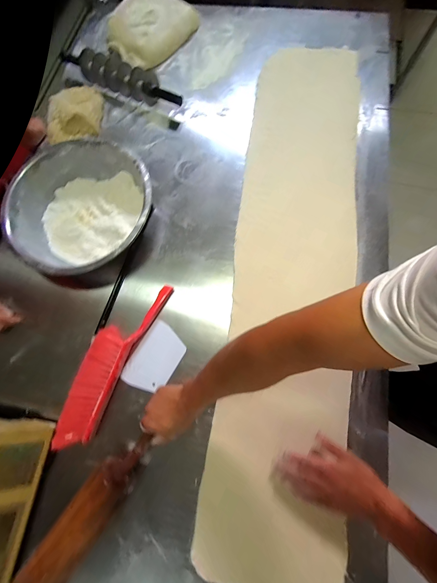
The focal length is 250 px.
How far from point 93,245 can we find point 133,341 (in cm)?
28.7

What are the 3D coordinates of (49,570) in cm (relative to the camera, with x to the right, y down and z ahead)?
(-28.8, 47.3, 44.3)

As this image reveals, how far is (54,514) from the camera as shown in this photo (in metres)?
0.533

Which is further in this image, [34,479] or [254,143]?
[254,143]

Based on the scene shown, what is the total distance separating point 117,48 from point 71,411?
1.103 meters

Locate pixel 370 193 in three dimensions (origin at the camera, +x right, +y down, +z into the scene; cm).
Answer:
(40.6, -26.3, 64.4)

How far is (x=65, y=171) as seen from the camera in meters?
0.669

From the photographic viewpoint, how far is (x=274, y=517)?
20.31 inches

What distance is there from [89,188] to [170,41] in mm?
596

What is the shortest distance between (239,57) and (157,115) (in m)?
0.382

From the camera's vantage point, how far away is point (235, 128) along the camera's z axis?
0.711 m

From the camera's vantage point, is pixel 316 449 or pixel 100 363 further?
pixel 100 363

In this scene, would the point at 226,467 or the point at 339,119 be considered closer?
the point at 226,467

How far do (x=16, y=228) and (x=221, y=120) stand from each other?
634mm

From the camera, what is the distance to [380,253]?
605 mm

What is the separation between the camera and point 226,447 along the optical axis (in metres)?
0.525

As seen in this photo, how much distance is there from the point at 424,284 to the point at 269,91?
2.711 ft

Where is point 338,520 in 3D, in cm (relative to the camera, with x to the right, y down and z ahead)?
(22.6, 43.0, 48.2)

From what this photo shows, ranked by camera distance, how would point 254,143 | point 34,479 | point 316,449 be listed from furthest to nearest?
point 254,143 > point 34,479 > point 316,449

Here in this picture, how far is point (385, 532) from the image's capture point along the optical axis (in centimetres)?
40.2

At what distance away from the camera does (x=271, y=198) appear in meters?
0.648

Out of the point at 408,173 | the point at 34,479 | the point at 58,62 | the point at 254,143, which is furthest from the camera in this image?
the point at 408,173

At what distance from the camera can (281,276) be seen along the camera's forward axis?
60.2cm
